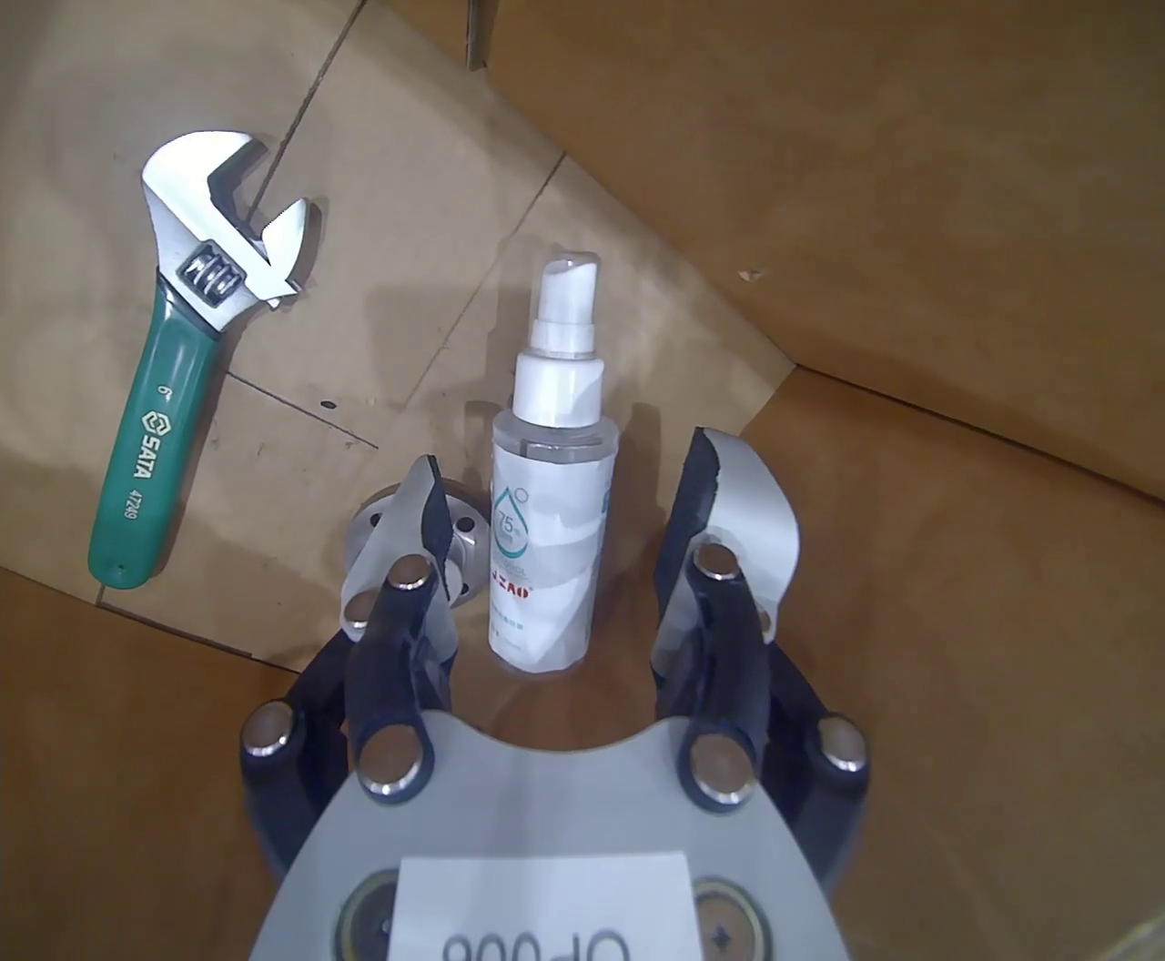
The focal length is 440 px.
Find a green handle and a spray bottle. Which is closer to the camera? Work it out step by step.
Green handle: at (151, 449), depth ≈ 13.1 cm
Spray bottle: at (556, 445), depth ≈ 11.0 cm
Comparison: 11.0 < 13.1
Answer: spray bottle
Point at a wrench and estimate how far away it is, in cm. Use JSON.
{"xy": [216, 268], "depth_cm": 11.5}
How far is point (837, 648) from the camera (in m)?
0.107
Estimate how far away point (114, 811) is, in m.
0.112
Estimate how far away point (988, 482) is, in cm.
9.5
